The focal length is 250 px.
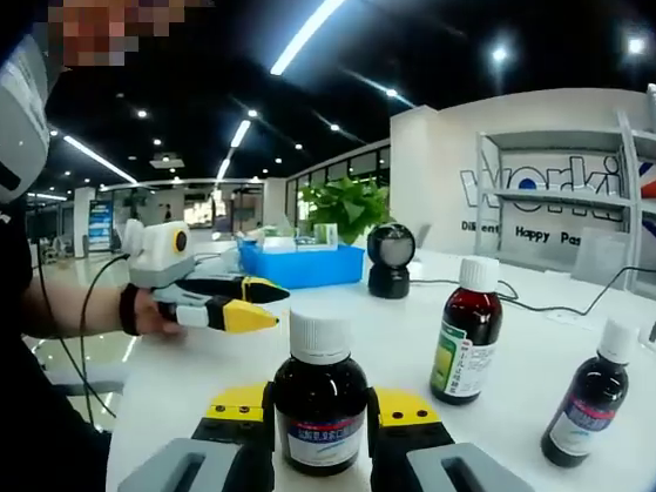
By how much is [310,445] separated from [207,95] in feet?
13.095

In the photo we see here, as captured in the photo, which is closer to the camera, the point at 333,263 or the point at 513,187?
the point at 333,263

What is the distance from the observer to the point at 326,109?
11.546ft

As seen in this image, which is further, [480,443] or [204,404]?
[204,404]

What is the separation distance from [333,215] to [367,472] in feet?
2.416

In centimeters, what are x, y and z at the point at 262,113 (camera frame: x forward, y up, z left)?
(361.6, 222.3, 107.9)

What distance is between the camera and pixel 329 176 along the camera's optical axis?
19.035ft

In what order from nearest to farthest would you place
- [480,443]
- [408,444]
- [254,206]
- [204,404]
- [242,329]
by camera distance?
[408,444]
[480,443]
[204,404]
[242,329]
[254,206]

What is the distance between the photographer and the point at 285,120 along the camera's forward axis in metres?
3.937

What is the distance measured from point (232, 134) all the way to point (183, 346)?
16.448 ft

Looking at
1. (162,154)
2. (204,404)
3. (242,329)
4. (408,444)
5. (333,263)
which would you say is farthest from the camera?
(162,154)

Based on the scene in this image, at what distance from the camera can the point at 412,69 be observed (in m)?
2.248

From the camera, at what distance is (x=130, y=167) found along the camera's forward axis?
15.081 feet

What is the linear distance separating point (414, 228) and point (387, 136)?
2114 millimetres

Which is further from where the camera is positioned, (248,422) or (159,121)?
(159,121)

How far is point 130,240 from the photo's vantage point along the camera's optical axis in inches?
8.02

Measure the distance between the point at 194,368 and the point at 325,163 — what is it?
20.204 feet

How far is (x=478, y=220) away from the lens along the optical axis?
193.9 cm

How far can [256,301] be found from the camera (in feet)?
0.907

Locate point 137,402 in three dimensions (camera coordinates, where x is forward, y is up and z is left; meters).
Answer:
(0.131, -0.126, 0.162)

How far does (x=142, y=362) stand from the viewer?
19.0 centimetres

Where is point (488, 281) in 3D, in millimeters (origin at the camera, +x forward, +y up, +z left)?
(144, -22, -110)

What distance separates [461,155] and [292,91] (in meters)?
2.396
